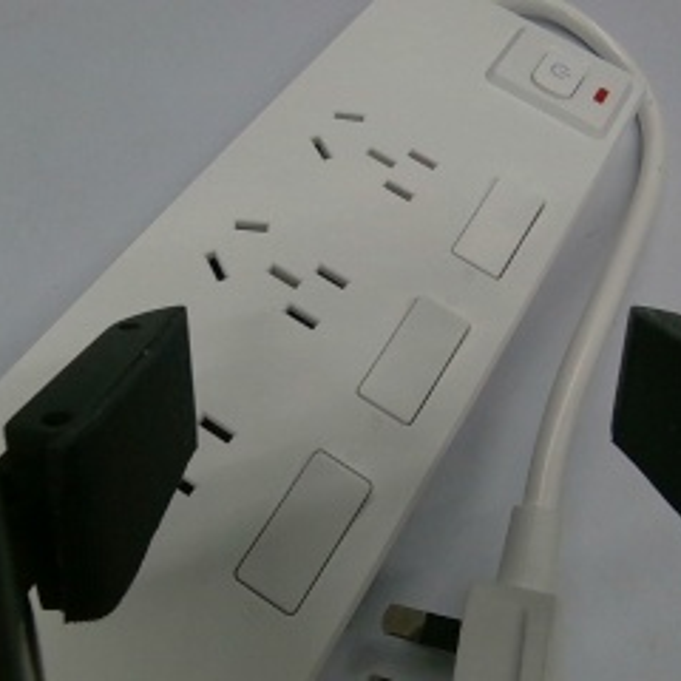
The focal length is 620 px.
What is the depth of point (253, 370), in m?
0.13
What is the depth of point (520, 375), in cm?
16.6
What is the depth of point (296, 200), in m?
0.15
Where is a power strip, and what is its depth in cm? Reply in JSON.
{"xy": [350, 248], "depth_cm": 14.8}
